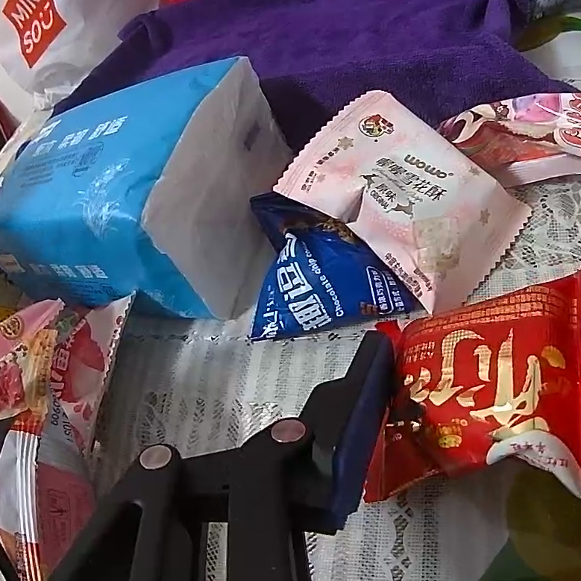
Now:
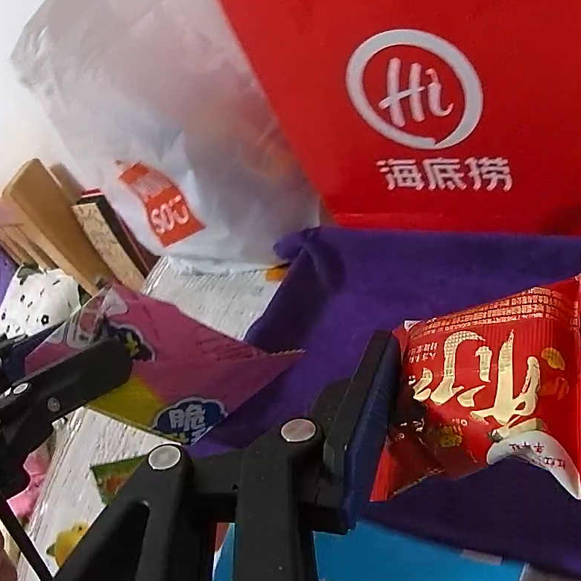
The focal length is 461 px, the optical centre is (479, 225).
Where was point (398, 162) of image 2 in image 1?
out of view
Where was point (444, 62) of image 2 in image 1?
out of view
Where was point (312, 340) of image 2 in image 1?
hidden
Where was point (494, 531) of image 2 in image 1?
hidden
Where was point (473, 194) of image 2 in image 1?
out of view
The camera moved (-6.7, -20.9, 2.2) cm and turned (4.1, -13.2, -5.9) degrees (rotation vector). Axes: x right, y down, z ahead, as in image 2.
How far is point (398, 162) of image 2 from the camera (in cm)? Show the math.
Same point in image 1: out of view, so can't triangulate
Depth ≈ 30.9 cm
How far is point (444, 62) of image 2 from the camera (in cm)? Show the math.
Same point in image 1: out of view, so can't triangulate
Depth ≈ 24.3 cm
